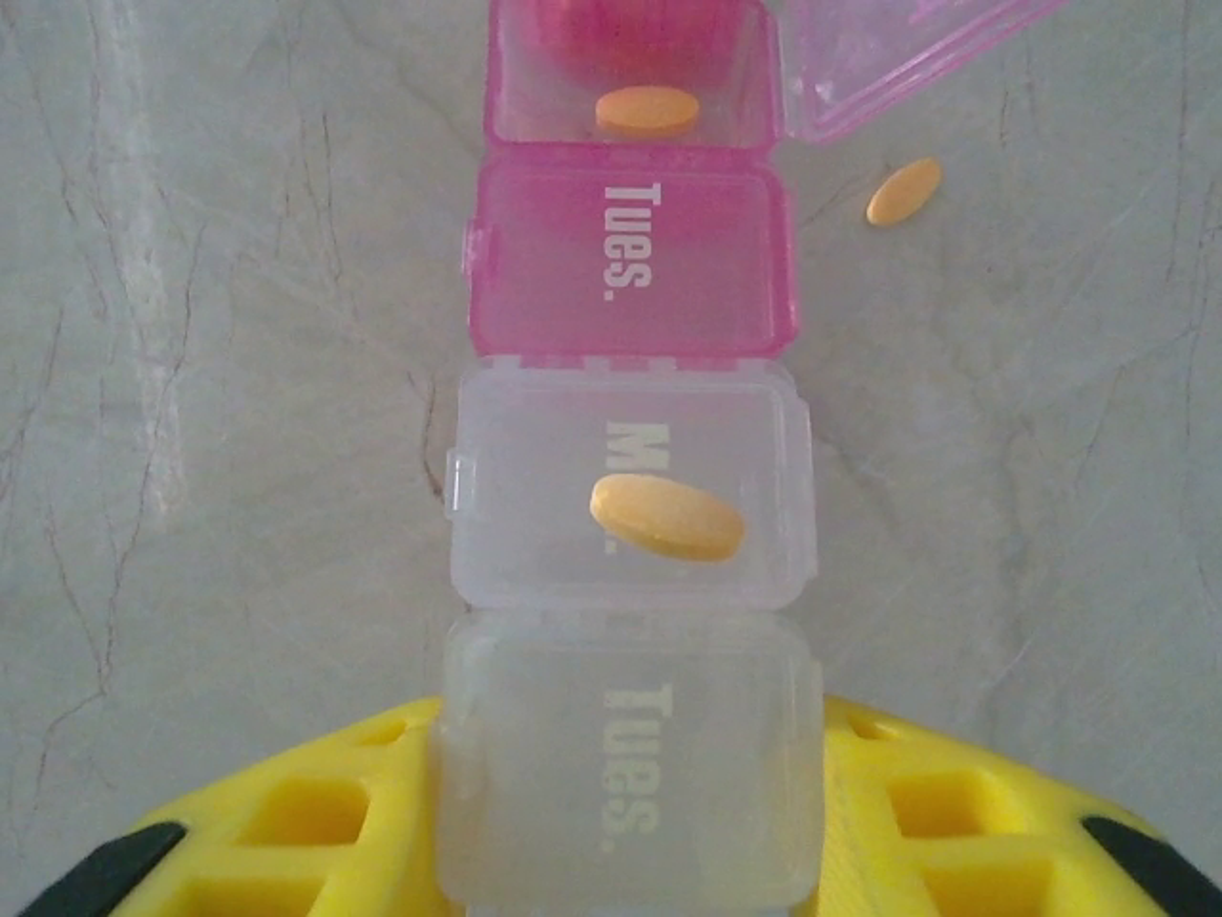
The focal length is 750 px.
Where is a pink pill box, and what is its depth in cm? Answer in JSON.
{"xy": [634, 258], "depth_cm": 9.3}
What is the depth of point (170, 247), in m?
0.146
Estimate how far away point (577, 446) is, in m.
0.087
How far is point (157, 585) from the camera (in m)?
0.161
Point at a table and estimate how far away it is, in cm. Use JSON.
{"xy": [230, 383], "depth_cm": 15.2}
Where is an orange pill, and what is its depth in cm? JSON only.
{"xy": [665, 518], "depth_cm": 8.5}
